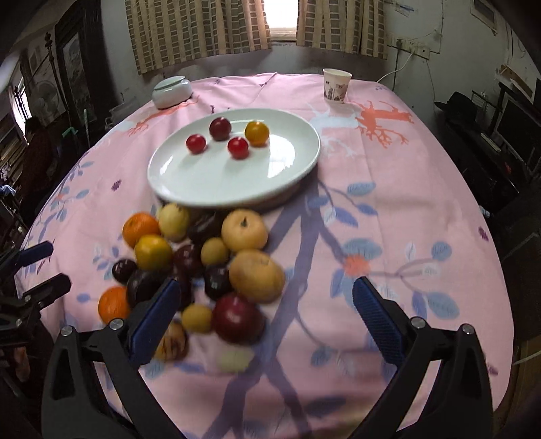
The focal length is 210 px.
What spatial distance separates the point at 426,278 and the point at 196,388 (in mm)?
226

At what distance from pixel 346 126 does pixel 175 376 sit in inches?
17.44

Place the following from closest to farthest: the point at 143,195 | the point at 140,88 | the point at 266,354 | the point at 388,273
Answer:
the point at 266,354
the point at 388,273
the point at 143,195
the point at 140,88

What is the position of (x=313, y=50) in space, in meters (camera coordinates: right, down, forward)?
(0.255, -0.947, 0.841)

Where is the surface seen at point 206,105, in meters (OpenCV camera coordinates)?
(-0.162, -0.304, 0.470)

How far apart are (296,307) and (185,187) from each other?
209 millimetres

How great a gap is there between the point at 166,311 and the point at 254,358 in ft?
0.31

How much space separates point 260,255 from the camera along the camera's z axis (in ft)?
0.55

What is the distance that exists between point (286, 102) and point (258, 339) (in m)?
0.50

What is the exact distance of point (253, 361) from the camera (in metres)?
0.14

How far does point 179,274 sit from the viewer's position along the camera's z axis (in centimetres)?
16.9

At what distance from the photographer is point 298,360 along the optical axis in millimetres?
136

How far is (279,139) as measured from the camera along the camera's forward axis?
0.32 m

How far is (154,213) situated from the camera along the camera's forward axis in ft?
0.81

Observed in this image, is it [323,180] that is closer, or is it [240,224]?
[240,224]

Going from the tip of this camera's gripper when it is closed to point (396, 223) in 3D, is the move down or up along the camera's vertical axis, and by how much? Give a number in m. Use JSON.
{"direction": "up", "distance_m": 0.034}

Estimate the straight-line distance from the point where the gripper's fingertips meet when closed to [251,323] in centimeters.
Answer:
3.9

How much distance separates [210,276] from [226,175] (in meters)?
0.15

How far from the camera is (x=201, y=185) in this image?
269 millimetres

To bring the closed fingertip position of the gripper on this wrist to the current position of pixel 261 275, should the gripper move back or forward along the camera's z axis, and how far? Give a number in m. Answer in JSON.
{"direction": "forward", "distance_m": 0.023}

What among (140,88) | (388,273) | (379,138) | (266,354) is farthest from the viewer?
(140,88)

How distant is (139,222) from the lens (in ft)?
0.64

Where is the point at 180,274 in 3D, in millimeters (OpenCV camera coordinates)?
(-78, 48, 170)

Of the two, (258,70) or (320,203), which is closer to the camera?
(320,203)

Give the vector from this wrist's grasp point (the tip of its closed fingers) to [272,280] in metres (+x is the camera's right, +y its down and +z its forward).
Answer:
(0.003, 0.008, 0.024)

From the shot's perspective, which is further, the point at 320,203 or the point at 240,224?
the point at 320,203

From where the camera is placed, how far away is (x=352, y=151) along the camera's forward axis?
30.1 cm
